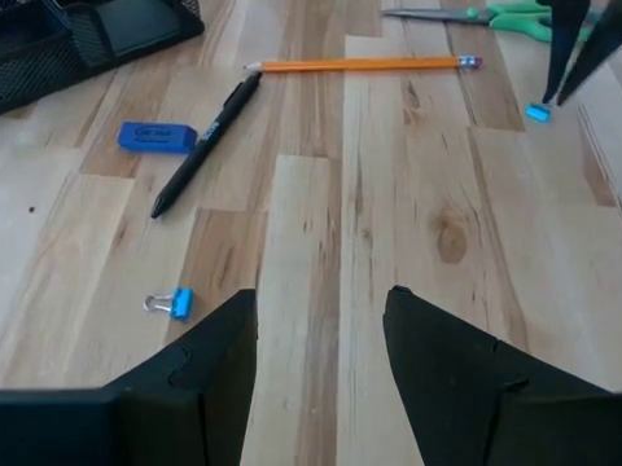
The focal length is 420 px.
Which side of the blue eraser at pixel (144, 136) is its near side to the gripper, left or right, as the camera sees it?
Right

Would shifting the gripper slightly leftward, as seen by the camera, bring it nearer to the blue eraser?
Yes

